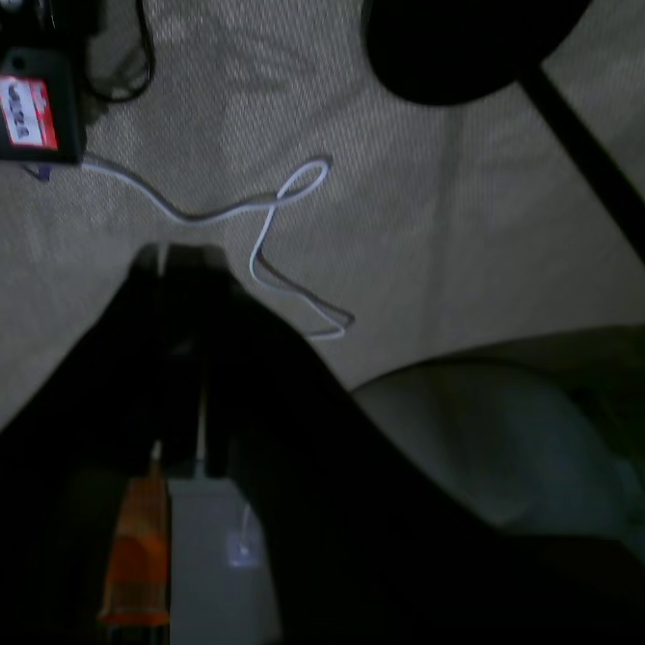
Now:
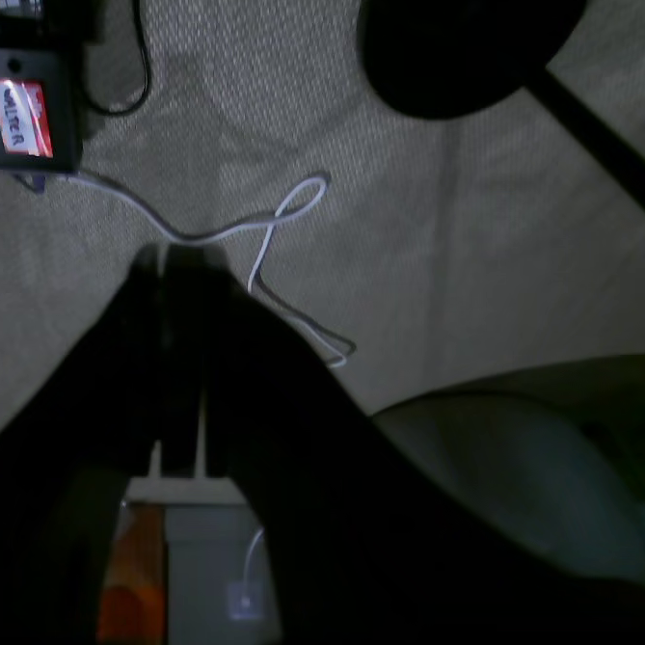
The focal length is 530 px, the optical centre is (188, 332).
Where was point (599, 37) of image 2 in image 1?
[608, 23]
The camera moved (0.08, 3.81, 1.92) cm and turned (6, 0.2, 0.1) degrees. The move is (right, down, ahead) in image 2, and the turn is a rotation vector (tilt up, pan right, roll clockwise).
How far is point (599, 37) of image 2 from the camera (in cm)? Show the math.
Match in image 1: (608, 23)
Lens distortion: small
Without the rotation = (608, 23) rotated by (-6, -0.2, -0.1) degrees = (583, 93)
Parallax in y = 93 - 37 = 56 px
Pixels from centre = 93 - 332 = -239 px
Depth = (focal length × move down - pixels from centre × move ahead) / parallax = (530 × 3.81 - (-239) × 1.92) / 56 = (2019.3 - (-458.88)) / 56 = 2478.18 / 56 = 44.3 cm
